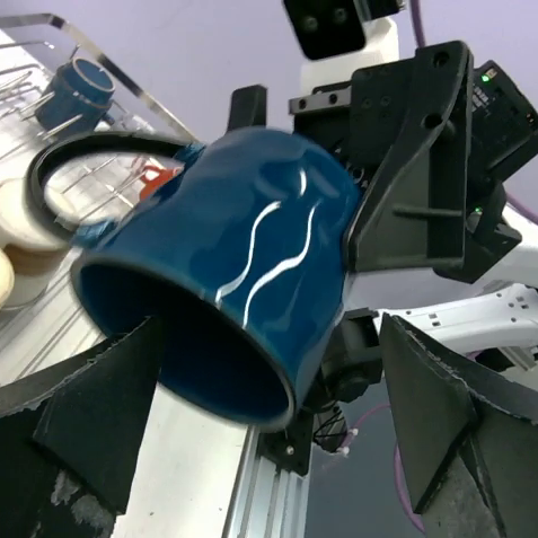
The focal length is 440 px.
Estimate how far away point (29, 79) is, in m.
0.57
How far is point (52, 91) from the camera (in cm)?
48.0
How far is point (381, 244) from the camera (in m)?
0.17
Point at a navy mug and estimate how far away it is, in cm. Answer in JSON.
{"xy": [229, 254], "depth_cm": 12.1}
